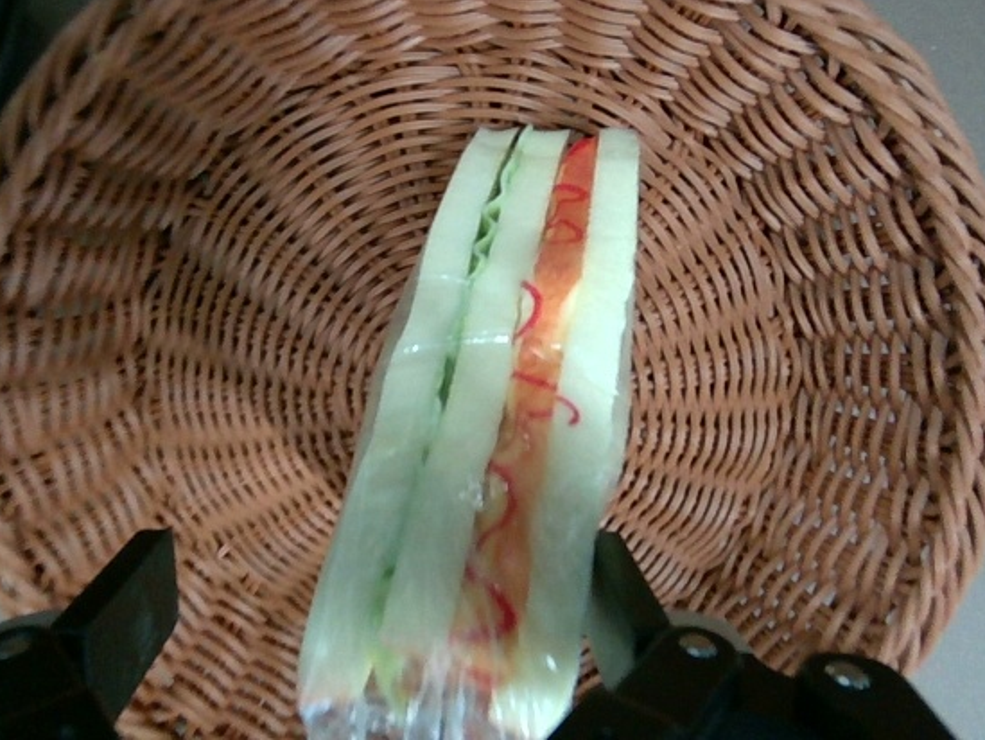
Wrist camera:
Tell me how far the end effector's fingertips are from the sandwich at (379, 588).
27 millimetres
